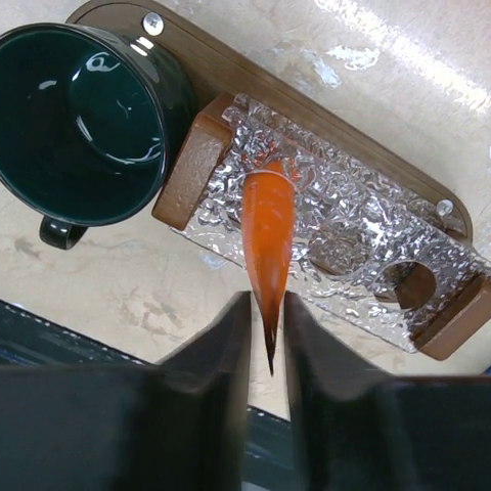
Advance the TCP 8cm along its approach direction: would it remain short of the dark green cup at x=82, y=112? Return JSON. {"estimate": true}
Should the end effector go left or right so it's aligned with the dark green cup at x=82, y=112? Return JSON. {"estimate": "left"}
